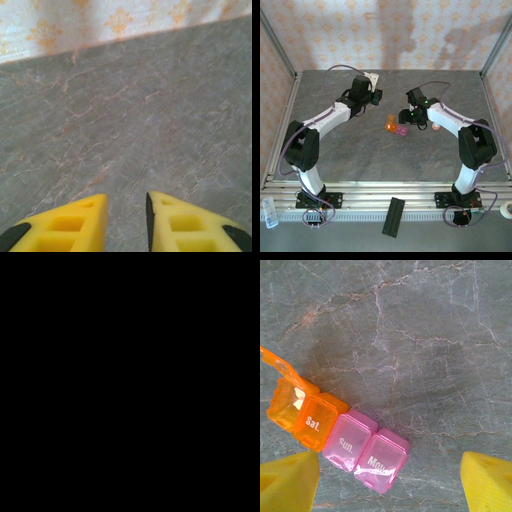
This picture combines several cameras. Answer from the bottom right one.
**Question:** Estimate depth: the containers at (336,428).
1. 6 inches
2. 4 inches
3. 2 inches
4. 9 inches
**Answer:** 1

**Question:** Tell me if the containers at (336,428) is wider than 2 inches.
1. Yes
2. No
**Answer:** 2

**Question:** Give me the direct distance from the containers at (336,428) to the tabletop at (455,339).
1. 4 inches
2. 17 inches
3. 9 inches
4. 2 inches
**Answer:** 1

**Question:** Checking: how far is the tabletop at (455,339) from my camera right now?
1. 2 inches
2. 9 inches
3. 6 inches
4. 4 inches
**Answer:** 3

